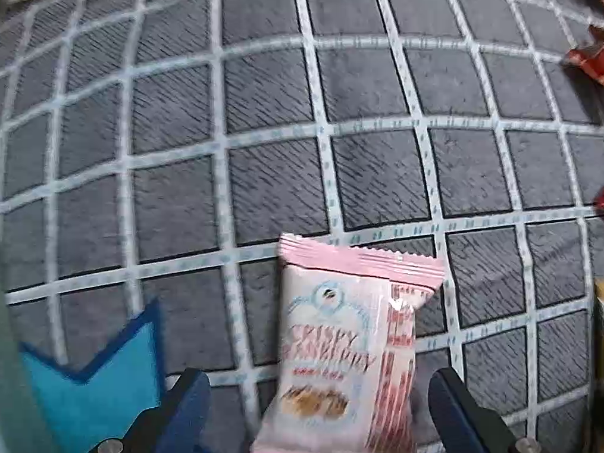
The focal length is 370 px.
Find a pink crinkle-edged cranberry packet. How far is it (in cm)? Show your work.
Pixel: (346, 362)
Edges: (279, 352), (414, 371)
Size in the image = √((414 − 279)² + (371 − 352)²) = 136 px
Real size ≈ 4.3 cm
Depth = focal length × real size ÷ size in the image = 370 × 4.3 ÷ 136 = 11.7 cm
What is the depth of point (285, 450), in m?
0.115
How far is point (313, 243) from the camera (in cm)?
12.7
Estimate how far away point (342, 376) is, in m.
0.111
